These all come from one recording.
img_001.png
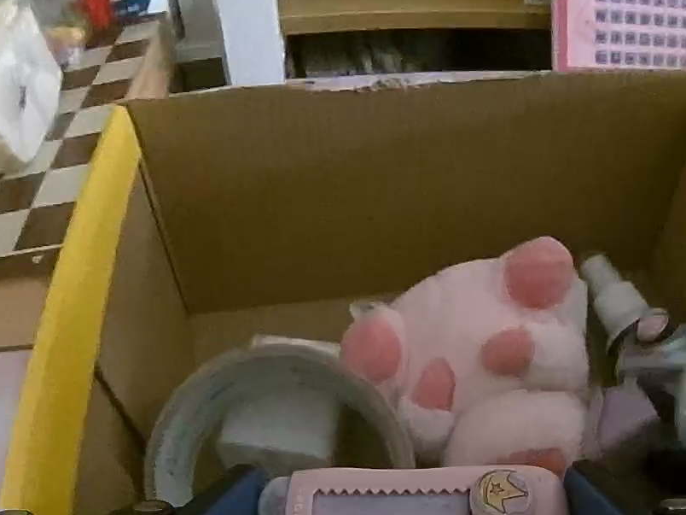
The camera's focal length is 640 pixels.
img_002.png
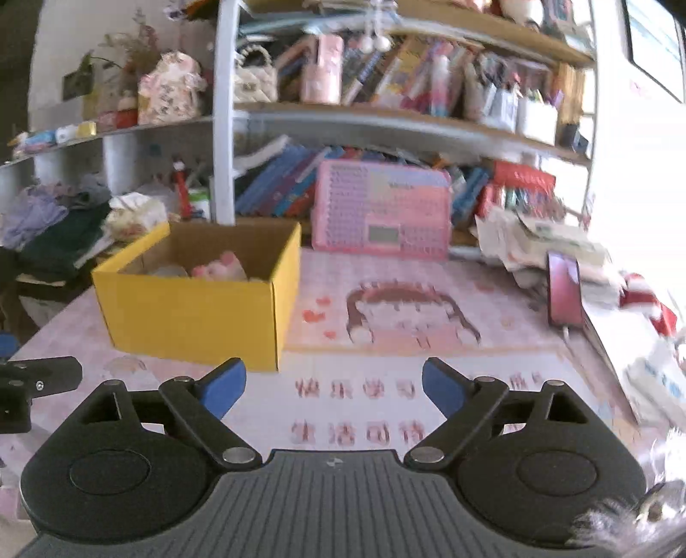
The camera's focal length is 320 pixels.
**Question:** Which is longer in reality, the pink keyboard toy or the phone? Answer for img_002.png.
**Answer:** pink keyboard toy

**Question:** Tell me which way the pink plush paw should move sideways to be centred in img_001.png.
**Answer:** left

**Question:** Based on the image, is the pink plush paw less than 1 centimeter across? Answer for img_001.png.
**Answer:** No

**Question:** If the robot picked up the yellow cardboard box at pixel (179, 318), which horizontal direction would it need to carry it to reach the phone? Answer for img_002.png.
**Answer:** right

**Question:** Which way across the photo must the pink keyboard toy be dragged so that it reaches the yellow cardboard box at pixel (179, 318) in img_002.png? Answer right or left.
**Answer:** left

